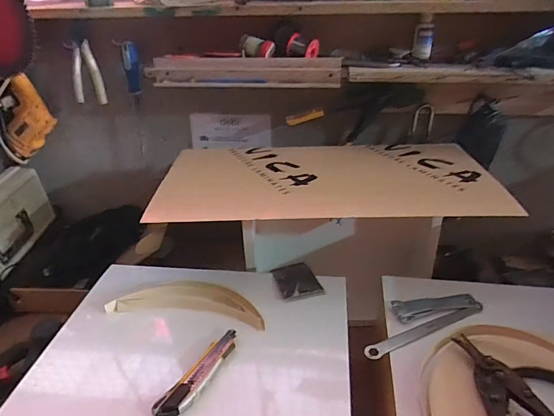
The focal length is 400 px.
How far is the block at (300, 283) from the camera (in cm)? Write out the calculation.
Edge pixels: (275, 288), (316, 277)
Real size across the line of sight ≈ 7.6 cm
Apparent size = √((316 − 275)² + (288 − 277)²) = 42 px
Distance from the camera = focal length × real size ÷ apparent size = 400 × 7.6 ÷ 42 = 72.4 cm
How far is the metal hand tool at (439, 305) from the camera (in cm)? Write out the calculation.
Edge pixels: (392, 313), (482, 304)
Real size across the line of sight ≈ 14.5 cm
Apparent size = √((482 − 392)² + (313 − 304)²) = 90 px
Distance from the camera = focal length × real size ÷ apparent size = 400 × 14.5 ÷ 90 = 64.4 cm
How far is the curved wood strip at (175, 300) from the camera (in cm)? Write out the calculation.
Edge pixels: (104, 305), (265, 324)
Real size across the line of sight ≈ 26.6 cm
Apparent size = √((265 − 104)² + (324 − 305)²) = 162 px
Distance from the camera = focal length × real size ÷ apparent size = 400 × 26.6 ÷ 162 = 65.7 cm
